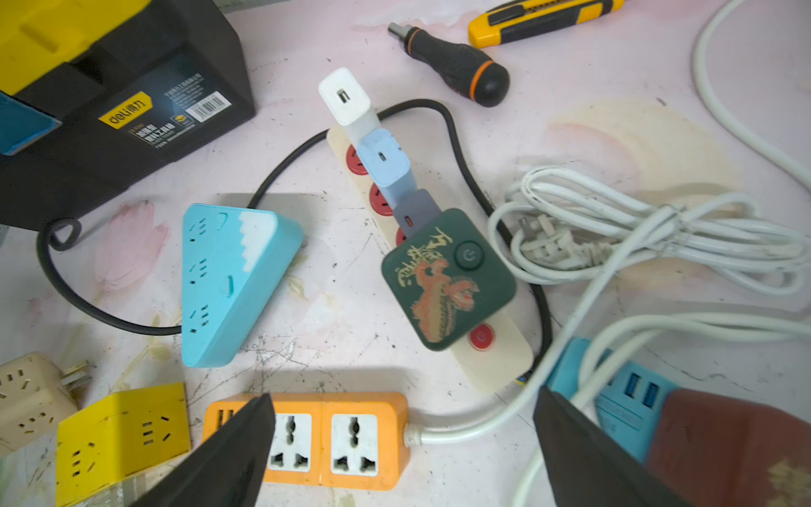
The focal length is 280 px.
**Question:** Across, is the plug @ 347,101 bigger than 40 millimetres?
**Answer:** no

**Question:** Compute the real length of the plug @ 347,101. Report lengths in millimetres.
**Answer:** 50 millimetres

